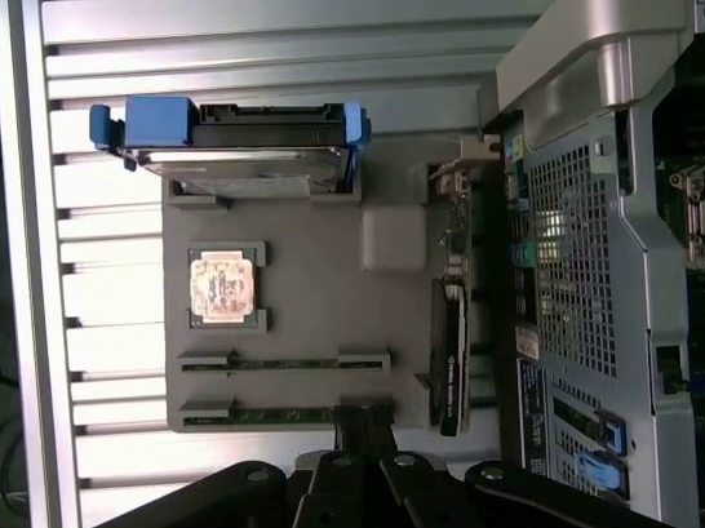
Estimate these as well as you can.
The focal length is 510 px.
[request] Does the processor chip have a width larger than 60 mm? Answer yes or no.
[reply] no
